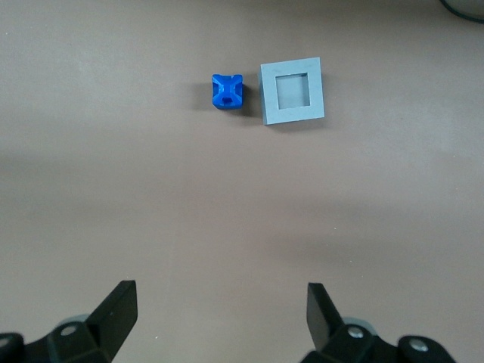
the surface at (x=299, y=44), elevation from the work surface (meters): 0.00
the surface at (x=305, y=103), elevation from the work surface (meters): 0.07
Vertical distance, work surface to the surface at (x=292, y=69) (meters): 0.08
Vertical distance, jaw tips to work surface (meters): 0.39
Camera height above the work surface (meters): 0.54
